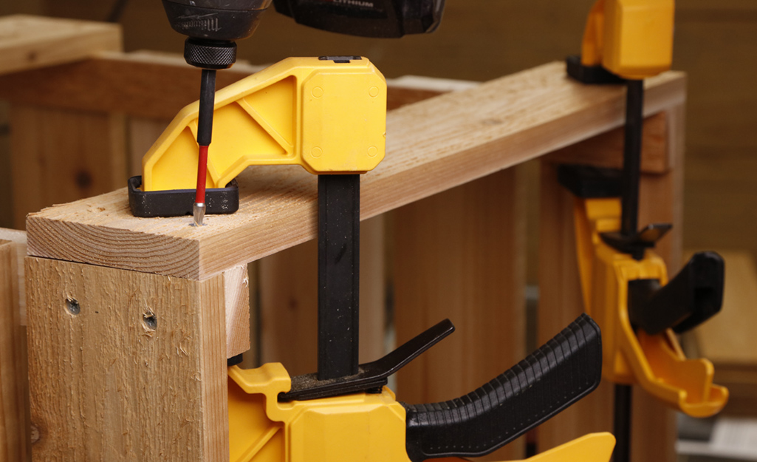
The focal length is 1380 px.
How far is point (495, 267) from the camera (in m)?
1.189
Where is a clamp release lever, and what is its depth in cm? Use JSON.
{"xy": [366, 370], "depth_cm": 75.4}
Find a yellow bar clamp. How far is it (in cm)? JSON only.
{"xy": [281, 126], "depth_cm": 72.1}
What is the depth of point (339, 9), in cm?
87.9
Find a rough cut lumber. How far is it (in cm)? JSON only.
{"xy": [399, 181], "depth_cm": 79.6}
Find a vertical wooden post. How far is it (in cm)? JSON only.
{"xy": [463, 288], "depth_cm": 121.1}
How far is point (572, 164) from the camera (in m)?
1.148
